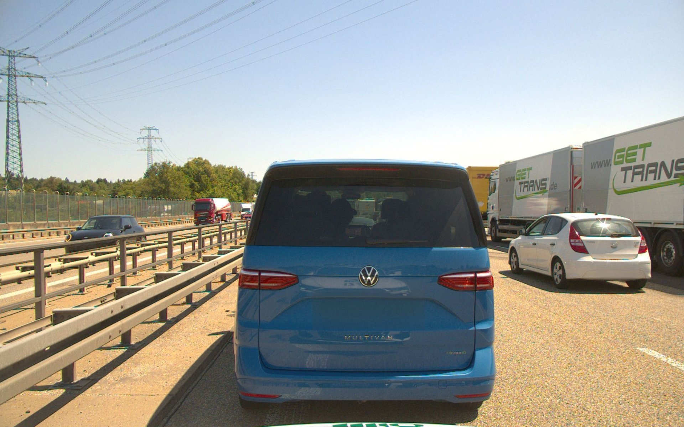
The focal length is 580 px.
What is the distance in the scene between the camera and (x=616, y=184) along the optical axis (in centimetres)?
1657

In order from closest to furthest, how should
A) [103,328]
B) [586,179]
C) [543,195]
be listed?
1. [103,328]
2. [586,179]
3. [543,195]

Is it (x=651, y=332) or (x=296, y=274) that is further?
(x=651, y=332)

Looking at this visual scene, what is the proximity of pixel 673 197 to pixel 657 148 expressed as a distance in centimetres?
137

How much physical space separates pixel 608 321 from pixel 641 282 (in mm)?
4006

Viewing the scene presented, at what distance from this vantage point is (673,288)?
11.5 m

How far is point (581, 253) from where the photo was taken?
11.1m

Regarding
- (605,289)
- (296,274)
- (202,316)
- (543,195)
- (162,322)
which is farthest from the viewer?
(543,195)

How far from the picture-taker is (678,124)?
13670 millimetres

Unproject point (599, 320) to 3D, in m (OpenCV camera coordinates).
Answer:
(3.56, 1.49, 8.13)

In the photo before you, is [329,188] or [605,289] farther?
[605,289]

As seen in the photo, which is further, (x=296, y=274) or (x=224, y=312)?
(x=224, y=312)

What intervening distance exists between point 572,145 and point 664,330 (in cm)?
1337

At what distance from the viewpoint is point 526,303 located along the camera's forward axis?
9572mm

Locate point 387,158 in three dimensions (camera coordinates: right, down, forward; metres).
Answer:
(0.31, -0.38, 4.41)

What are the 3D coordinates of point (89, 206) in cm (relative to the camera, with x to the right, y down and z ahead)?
(-2517, -36, 5604)

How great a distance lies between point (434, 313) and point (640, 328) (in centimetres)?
502

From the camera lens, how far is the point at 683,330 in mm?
7471

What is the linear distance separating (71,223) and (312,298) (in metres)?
54.2

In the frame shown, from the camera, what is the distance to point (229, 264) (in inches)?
393

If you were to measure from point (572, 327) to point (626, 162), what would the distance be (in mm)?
10023

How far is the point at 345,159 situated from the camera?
438 cm

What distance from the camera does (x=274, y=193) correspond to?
3.91 meters
